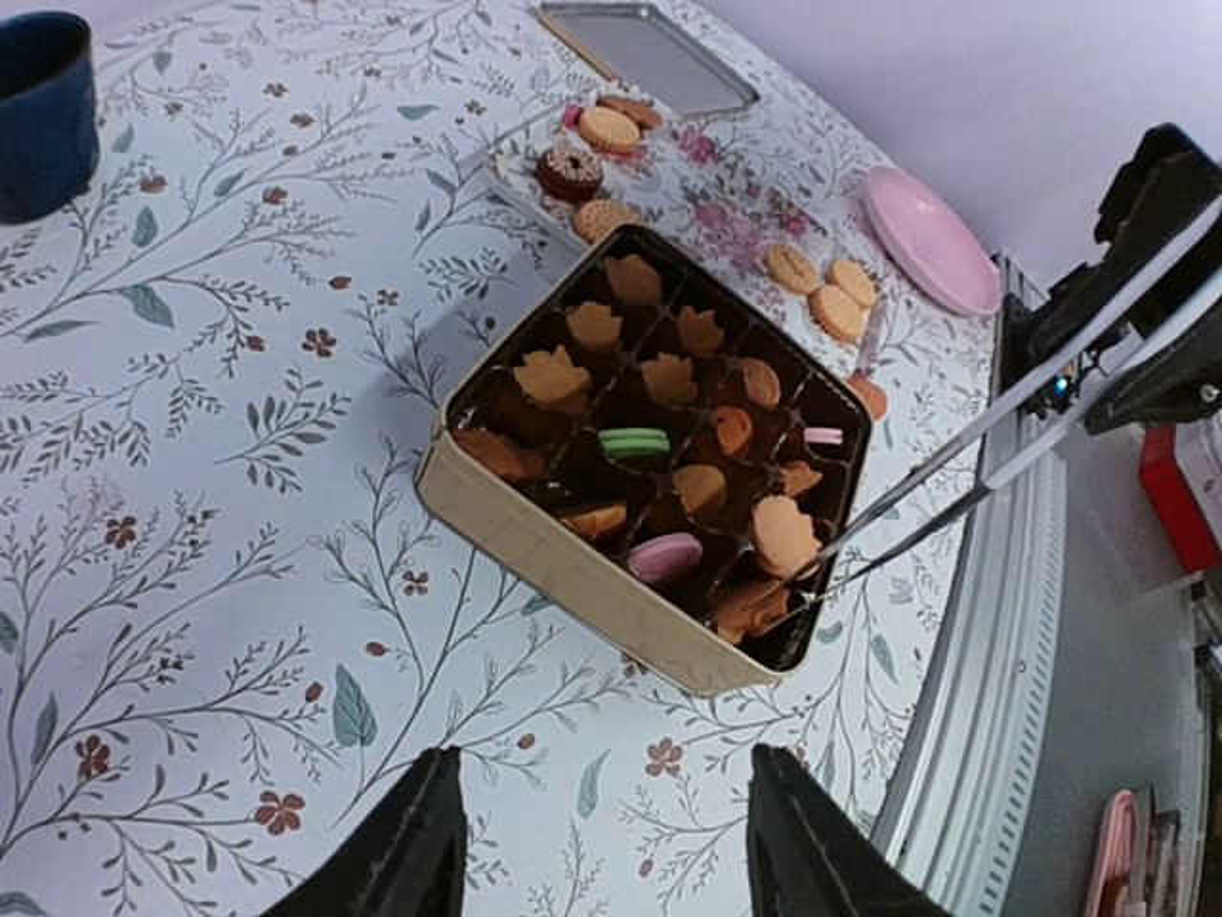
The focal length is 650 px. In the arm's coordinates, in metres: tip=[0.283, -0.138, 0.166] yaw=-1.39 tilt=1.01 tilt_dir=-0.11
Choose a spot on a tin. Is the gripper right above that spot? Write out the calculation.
Tin: pixel (575, 554)
Where the gripper would land: (432, 770)
Gap right in the picture: about 0.039 m
Gap up in the picture: about 0.081 m
Picture right, in the arm's axes = (cos(yaw), sin(yaw)) = (cos(-1.39), sin(-1.39)) = (0.180, -0.984)
Picture up, in the arm's axes = (-sin(yaw), cos(yaw)) = (0.984, 0.180)
Move = gap right * picture right + gap up * picture up = 0.039 * (0.180, -0.984) + 0.081 * (0.984, 0.180) = (0.087, -0.024) m
Target = tip + move = (0.283, -0.138) + (0.087, -0.024) = (0.370, -0.162) m
Distance to move = sqrt(0.087^2 + (-0.024)^2) = 0.090 m
Lined up (within 0.02 m)? 0.090 >= 0.02, so no
